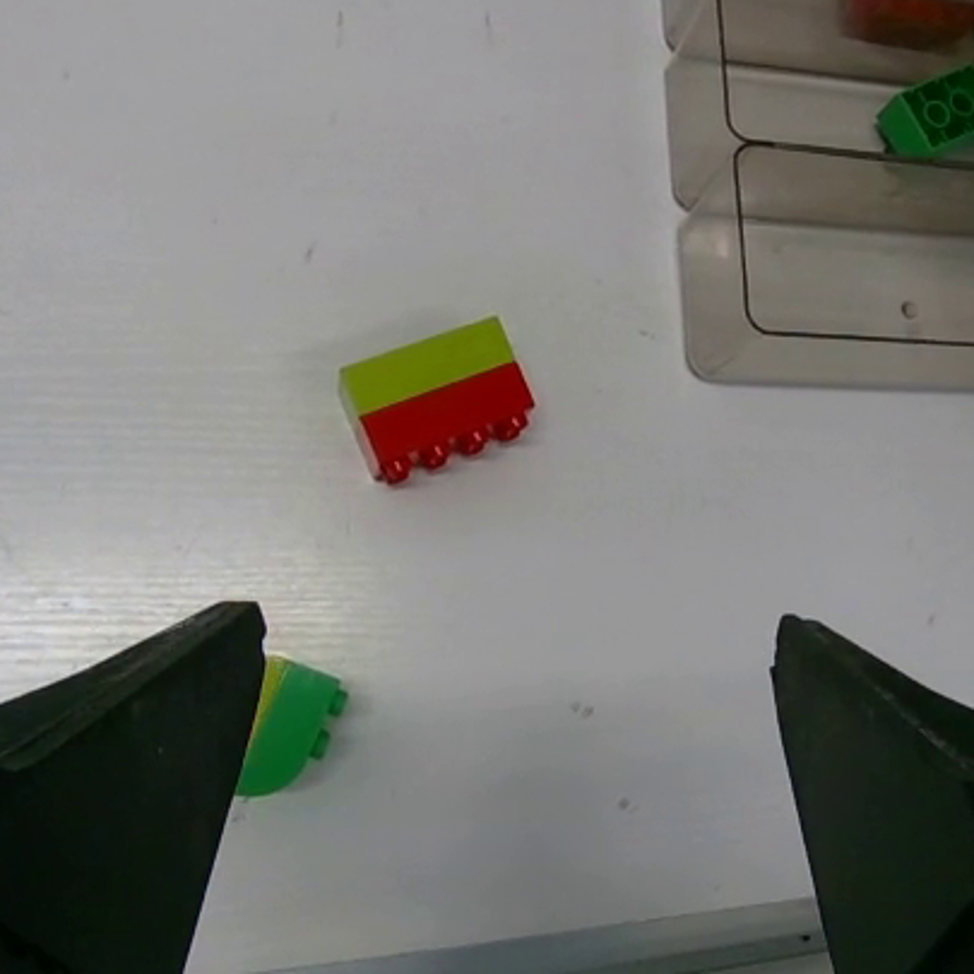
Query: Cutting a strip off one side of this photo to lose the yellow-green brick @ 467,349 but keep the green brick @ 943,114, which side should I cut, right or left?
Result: left
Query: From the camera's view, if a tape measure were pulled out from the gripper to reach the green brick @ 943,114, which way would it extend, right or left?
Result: right
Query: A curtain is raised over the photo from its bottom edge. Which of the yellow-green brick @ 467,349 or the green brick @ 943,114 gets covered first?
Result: the yellow-green brick
